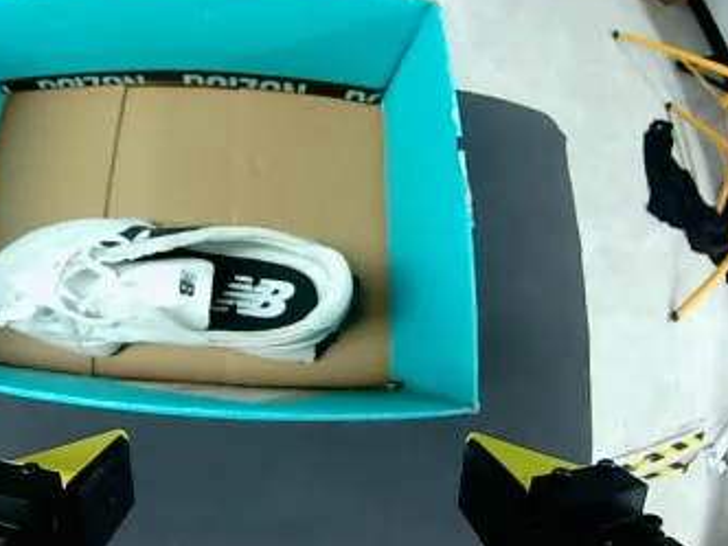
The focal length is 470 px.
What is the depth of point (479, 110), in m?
0.451
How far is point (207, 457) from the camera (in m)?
0.366
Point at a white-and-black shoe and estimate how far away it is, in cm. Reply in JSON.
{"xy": [172, 290], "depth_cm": 29.5}
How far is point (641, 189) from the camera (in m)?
1.394
